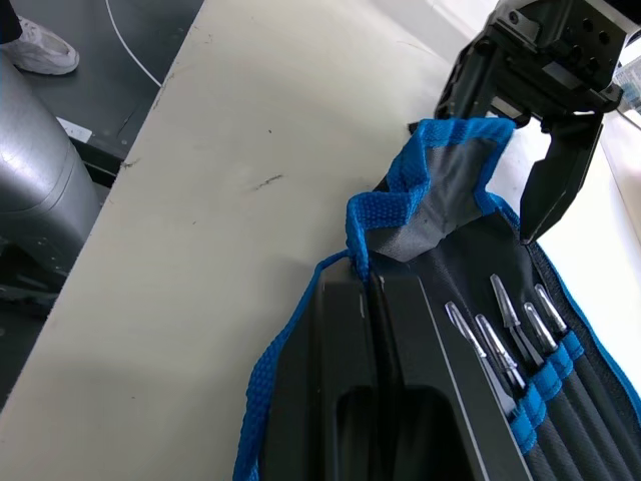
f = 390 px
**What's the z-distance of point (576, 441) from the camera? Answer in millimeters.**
145

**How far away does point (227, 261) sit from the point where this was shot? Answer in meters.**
0.120

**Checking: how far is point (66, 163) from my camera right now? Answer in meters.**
0.304

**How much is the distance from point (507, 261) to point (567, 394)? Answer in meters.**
0.058

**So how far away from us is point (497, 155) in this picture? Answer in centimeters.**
15.5

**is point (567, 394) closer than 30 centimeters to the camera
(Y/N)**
Y

